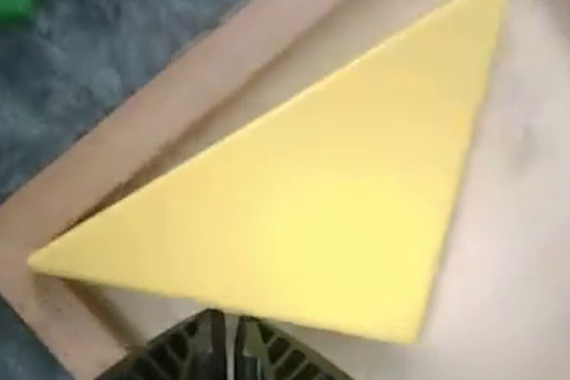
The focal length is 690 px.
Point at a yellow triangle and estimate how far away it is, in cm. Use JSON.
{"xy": [307, 220], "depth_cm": 11.9}
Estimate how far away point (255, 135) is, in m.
0.116
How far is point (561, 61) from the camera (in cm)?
12.9
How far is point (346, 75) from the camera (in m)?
0.118
